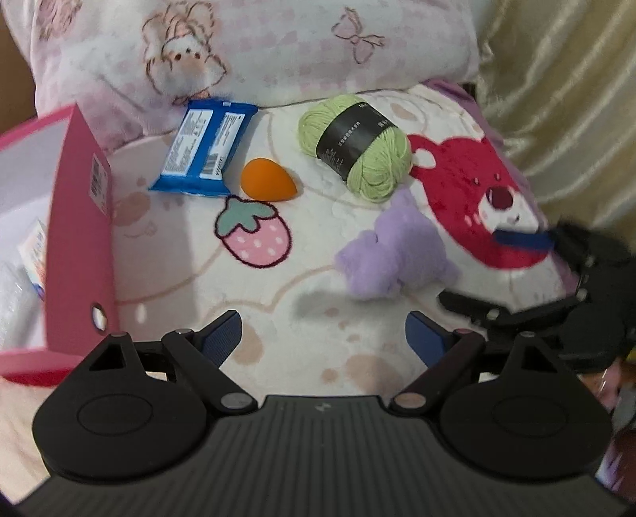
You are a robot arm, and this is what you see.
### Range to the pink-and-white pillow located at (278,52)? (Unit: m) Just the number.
0.285

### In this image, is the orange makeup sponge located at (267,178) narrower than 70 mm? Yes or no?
yes

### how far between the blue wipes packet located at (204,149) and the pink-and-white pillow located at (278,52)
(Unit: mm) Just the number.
143

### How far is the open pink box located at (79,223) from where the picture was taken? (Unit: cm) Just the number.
17.3

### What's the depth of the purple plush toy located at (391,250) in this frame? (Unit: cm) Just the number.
25.2

